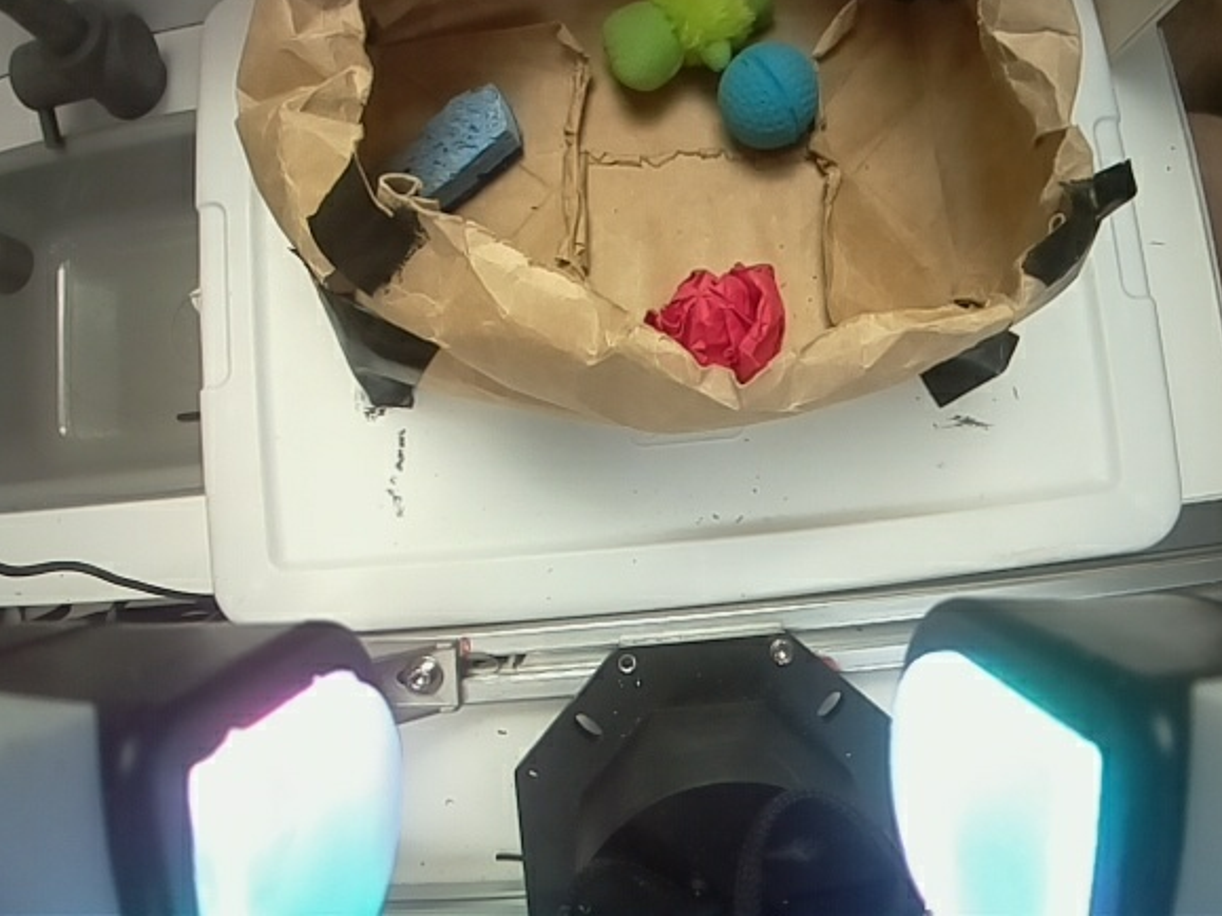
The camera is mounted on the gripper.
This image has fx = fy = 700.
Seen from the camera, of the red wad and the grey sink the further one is the grey sink.
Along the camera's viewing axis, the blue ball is 27 cm out.
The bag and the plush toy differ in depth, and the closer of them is the bag.
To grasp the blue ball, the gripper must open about 4 cm.
